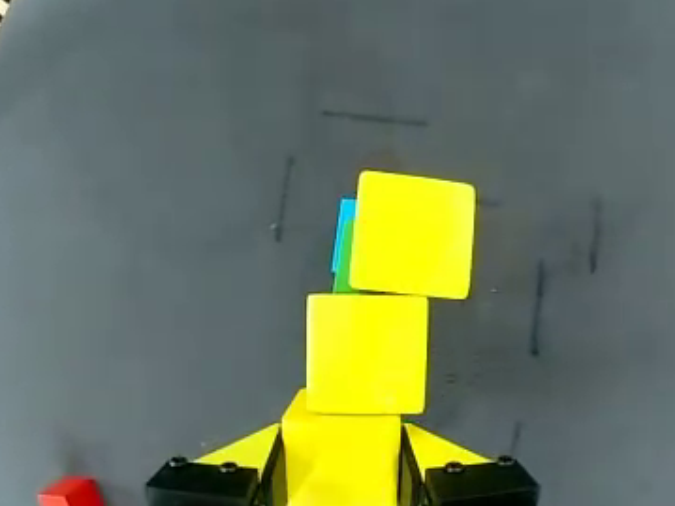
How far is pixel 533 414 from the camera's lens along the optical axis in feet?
0.559

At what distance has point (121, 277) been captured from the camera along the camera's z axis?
0.196 m

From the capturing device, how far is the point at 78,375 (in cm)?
19.3

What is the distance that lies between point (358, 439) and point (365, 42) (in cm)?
19.3

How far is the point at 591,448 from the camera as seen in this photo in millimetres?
164

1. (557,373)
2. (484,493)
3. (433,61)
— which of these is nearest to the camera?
(484,493)

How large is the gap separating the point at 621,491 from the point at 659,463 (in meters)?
0.032

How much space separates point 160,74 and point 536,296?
0.243m

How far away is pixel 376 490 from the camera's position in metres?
0.090

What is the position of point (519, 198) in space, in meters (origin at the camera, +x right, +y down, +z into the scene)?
(0.090, -0.028, 0.181)

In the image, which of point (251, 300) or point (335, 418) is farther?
point (251, 300)

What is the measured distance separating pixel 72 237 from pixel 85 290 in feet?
0.111

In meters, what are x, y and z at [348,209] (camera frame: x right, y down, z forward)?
(0.004, -0.017, 0.158)

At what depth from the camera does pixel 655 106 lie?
0.584ft

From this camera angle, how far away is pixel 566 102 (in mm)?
184

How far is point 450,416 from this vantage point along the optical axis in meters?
0.174

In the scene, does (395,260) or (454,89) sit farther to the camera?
(454,89)

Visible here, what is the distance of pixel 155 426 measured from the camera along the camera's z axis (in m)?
0.186

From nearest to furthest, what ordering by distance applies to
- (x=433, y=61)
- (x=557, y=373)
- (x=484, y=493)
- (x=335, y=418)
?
(x=484, y=493)
(x=335, y=418)
(x=557, y=373)
(x=433, y=61)

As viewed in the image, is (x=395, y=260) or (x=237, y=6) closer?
(x=395, y=260)

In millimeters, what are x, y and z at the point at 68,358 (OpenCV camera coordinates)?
(-164, 60, 195)

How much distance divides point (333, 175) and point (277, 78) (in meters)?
0.065

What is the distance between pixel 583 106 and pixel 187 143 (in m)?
0.220
